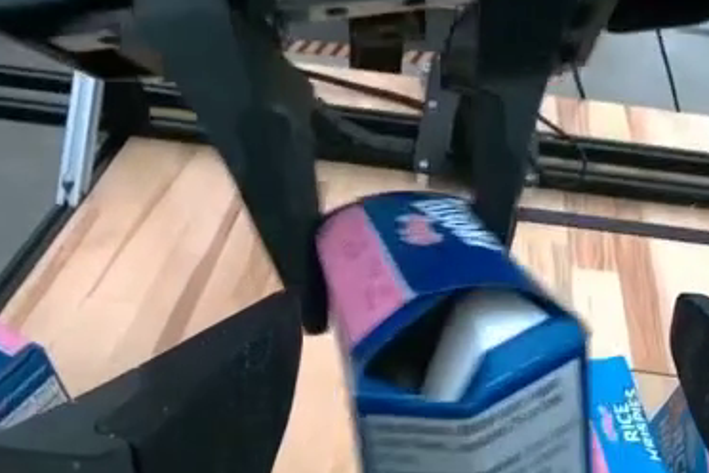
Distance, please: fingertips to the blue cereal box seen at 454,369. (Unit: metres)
about 0.018 meters
